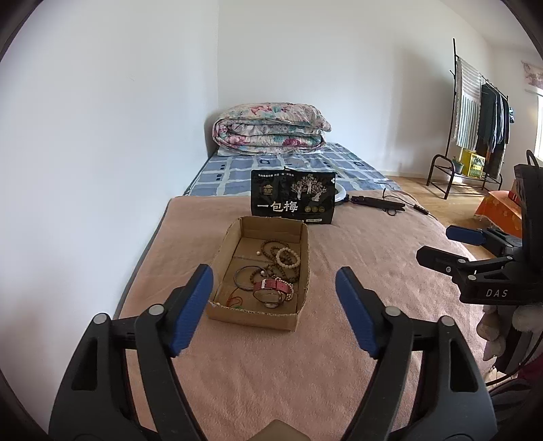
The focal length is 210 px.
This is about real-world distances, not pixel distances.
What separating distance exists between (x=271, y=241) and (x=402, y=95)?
80.37 inches

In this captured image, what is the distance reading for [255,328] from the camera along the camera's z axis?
320 mm

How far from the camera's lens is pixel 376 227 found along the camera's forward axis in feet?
1.922

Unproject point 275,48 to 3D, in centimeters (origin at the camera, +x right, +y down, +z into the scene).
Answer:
(2.8, -133.6, 130.2)

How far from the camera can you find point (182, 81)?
695mm

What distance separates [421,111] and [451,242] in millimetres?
1882

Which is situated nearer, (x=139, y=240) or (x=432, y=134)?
(x=139, y=240)

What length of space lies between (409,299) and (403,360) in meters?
0.417

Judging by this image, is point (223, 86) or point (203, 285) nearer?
point (203, 285)

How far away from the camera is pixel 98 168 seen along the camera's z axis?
0.298 metres

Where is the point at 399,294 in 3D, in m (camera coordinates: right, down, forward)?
(0.272, 0.173, 0.363)

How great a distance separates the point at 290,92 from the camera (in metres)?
1.517

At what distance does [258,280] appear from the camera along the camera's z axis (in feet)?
1.357

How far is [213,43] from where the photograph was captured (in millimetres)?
1109

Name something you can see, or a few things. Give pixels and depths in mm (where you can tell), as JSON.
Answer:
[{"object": "red-strapped watch", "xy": [272, 287], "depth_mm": 327}, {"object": "cardboard box", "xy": [238, 314], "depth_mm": 294}, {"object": "black snack bag", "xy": [294, 198], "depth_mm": 577}, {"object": "thin bangle", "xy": [245, 277]}, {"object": "pale bead bracelet", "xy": [287, 257]}]

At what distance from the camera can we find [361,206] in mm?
697

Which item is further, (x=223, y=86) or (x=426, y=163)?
(x=426, y=163)

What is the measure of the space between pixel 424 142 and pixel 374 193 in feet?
5.773
